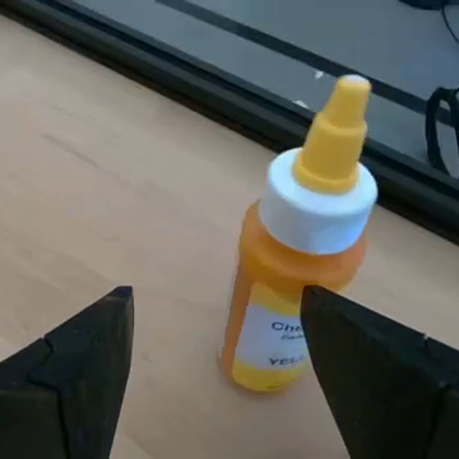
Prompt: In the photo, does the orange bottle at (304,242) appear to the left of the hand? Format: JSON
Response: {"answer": false}

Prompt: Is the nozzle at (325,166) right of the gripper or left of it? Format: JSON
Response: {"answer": "right"}

